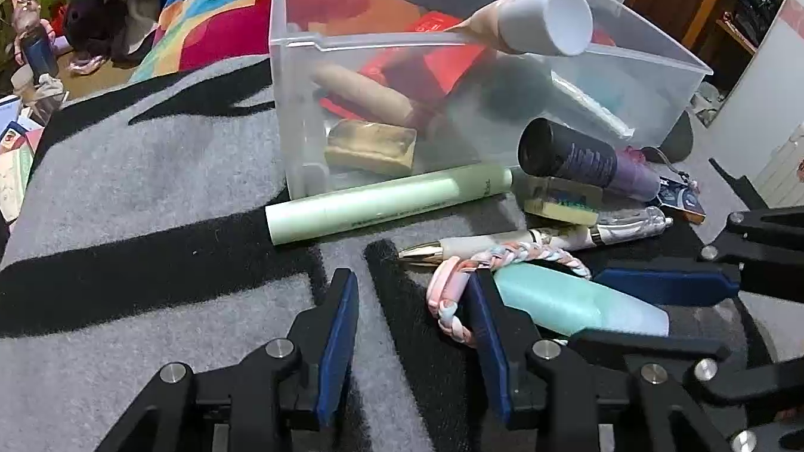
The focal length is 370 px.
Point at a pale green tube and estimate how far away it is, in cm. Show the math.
Pixel: (356, 207)
Opposite edges: (385, 182), (393, 219)
Apparent size = sqrt((393 - 385)^2 + (219 - 182)^2) = 38 px
True size ≈ 1.5 cm
Depth = focal length * true size / apparent size = 370 * 1.5 / 38 = 14.6 cm
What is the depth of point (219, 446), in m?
0.079
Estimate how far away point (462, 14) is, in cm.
26.5
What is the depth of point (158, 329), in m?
0.099
